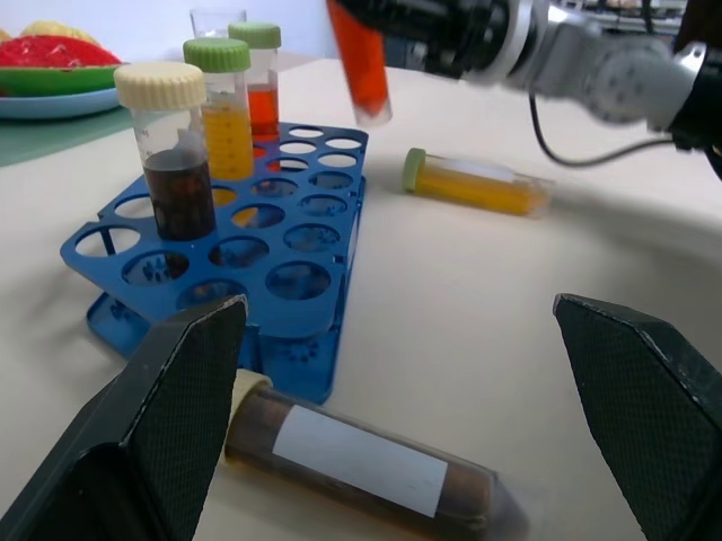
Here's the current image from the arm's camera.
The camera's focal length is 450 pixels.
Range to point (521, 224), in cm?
33.0cm
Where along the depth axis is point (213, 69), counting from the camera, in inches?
9.1in
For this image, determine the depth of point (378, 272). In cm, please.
27.3cm
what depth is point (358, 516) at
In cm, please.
15.3cm
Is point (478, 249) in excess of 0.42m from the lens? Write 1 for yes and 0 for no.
0
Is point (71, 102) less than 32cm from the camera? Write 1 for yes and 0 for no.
0
